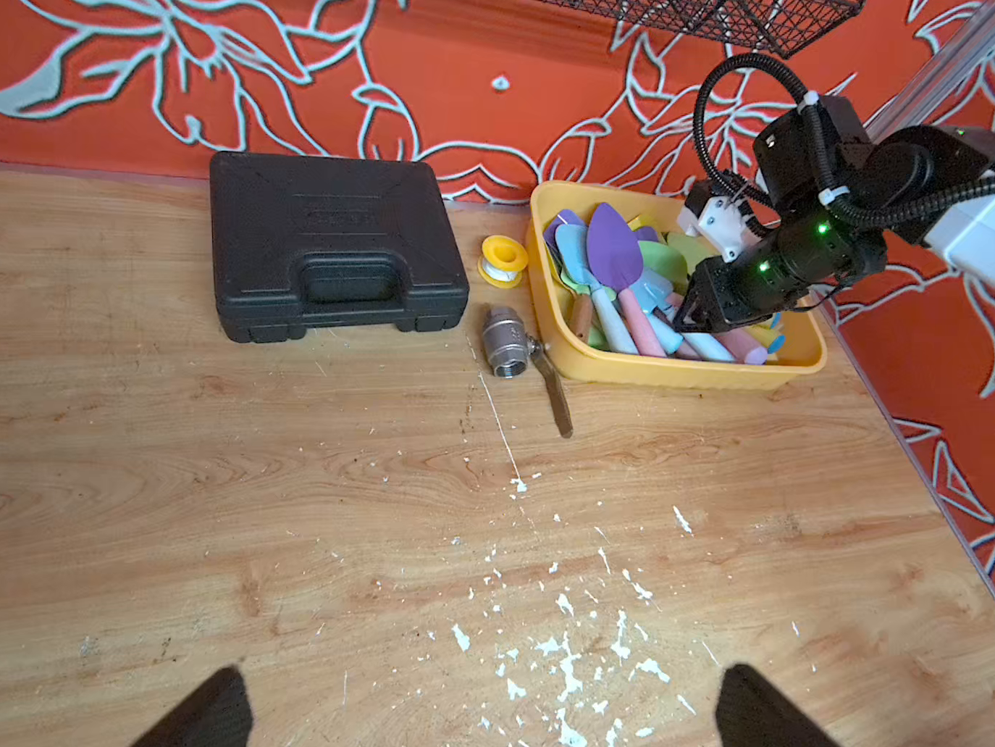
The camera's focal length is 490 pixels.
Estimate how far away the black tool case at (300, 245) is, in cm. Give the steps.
Physical size ≈ 22.8 cm
Edges: (212, 248), (454, 240)
Size in pixels = √((454 - 212)² + (248 - 240)²) = 242 px
Depth = focal length · physical size / size in pixels = 490 · 22.8 / 242 = 46.2 cm
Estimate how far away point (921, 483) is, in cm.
61.4
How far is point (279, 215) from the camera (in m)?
0.47
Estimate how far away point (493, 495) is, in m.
0.46
